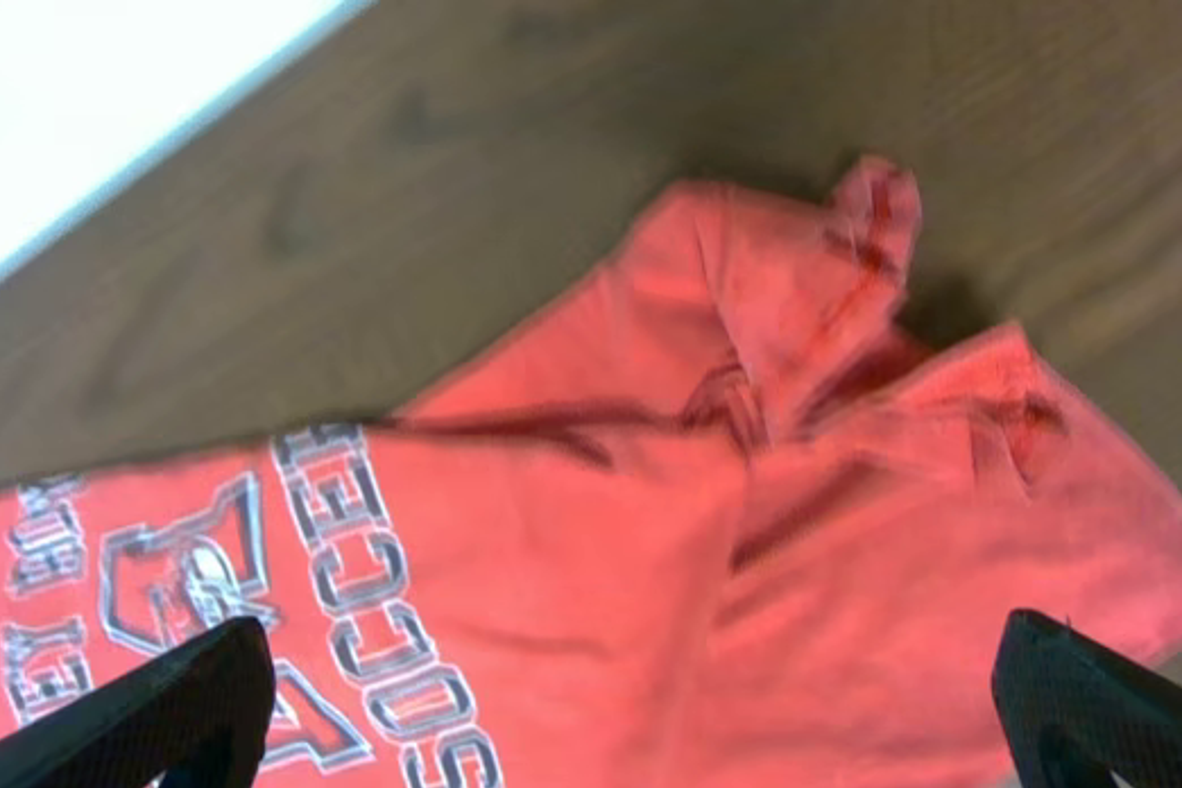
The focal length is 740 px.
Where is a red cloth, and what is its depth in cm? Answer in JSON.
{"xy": [630, 587], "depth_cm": 33.4}
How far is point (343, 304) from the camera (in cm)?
38.0
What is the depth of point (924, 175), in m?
0.324
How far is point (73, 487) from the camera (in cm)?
40.0
